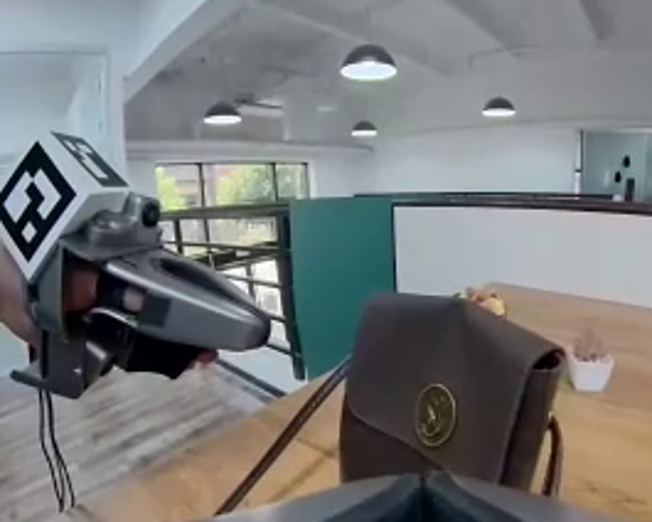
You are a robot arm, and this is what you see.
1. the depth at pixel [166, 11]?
The camera is 2.46 m from pixel [166, 11].
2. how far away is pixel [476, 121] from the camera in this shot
About 5.62 m.
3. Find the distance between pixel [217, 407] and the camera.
Roughly 1.99 m.
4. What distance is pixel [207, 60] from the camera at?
Close to 5.08 m.
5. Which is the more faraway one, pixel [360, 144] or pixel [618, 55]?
Probably pixel [360, 144].
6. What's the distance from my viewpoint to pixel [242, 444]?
Somewhere near 0.40 m.
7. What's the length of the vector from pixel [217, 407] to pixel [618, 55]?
About 6.61 m apart.
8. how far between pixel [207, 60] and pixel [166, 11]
That's roughly 2.86 m.
